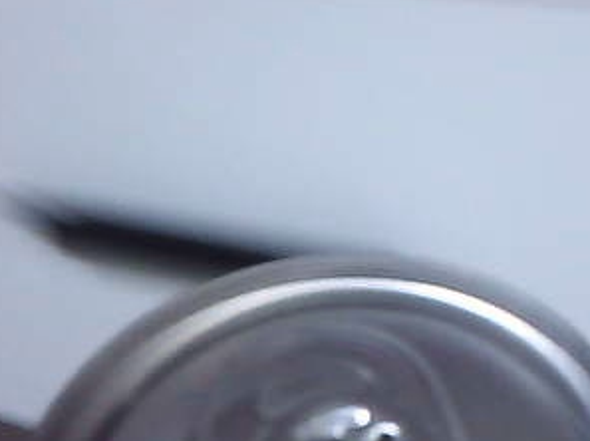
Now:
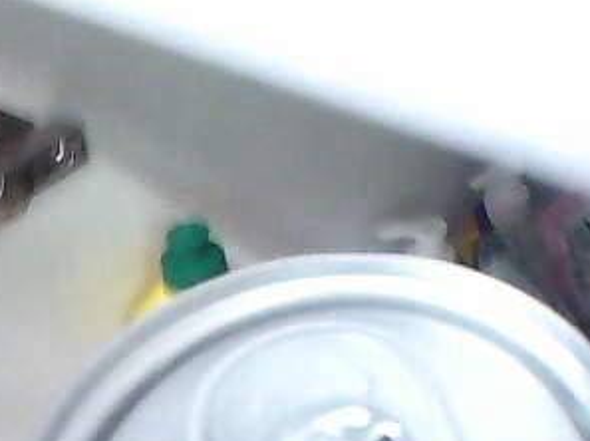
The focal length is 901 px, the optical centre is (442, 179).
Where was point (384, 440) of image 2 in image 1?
moved
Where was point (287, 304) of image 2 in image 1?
moved
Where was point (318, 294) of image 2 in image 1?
moved
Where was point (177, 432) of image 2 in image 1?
moved
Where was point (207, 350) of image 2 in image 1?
moved
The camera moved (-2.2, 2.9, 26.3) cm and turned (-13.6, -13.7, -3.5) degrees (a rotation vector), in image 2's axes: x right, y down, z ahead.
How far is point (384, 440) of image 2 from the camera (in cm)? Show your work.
Match in image 1: it moved, so can't triangulate
Estimated depth ≈ 8.8 cm
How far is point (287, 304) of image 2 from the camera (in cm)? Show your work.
Match in image 1: it moved, so can't triangulate
Estimated depth ≈ 9.2 cm
